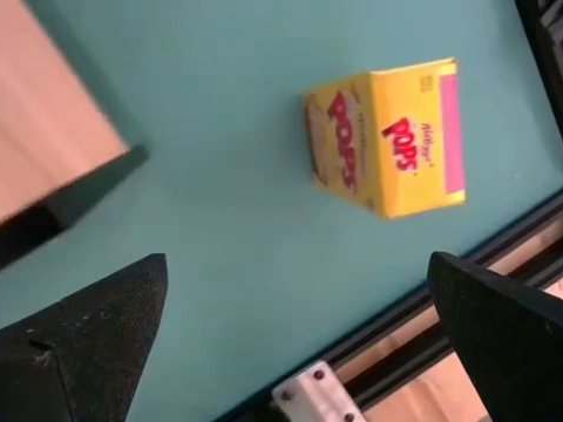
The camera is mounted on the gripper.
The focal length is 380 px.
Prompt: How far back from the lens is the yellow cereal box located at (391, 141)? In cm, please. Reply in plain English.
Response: In this image, the depth of the yellow cereal box located at (391, 141) is roughly 17.4 centimeters.

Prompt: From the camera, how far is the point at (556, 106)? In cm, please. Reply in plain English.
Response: Looking through the camera, the point at (556, 106) is about 33.2 centimeters away.

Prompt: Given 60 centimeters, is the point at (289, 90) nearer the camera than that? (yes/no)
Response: yes

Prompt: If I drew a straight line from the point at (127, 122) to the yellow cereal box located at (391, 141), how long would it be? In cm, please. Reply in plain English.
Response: The straight-line distance between the point at (127, 122) and the yellow cereal box located at (391, 141) is 18.6 centimeters.

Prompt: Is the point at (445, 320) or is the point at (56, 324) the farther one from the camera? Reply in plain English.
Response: Looking at the point at (445, 320) and the point at (56, 324), the one further back is the point at (445, 320).

